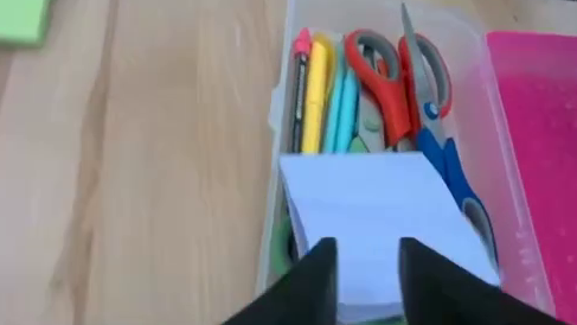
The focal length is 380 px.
Input: If this photo were flipped horizontally, would the blue-handled scissors at <437, 146> appear on the right or left side of the gripper?
Options: right | left
Output: left
Input: As the wrist camera sees it, which direction, left or right, takes the gripper away from contact with the blue-handled scissors at <437, 146>?
Options: left | right
Output: left
